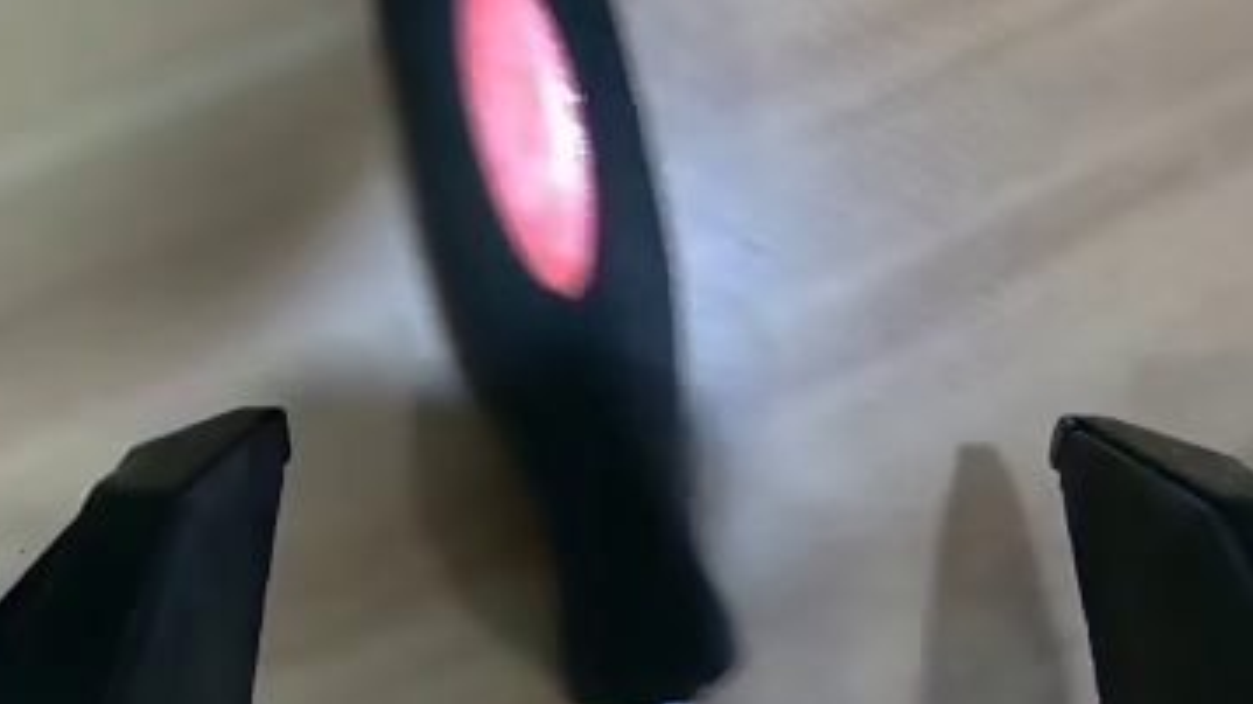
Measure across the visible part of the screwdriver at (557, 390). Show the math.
Actual size ≈ 2.0 cm
Edge pixels: (485, 408), (679, 361)
Size in the image = √((679 - 485)² + (408 - 361)²) = 200 px
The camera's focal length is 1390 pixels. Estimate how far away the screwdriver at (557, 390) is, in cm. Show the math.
Depth = focal length · actual size / size in the image = 1390 · 2.0 / 200 = 13.9 cm
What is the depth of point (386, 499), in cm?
14.5
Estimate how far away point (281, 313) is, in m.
0.145
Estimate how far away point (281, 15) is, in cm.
14.7
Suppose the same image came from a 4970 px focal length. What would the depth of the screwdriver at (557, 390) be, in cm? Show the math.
Depth = focal length · actual size / size in the image = 4970 · 2.0 / 200 = 49.7 cm
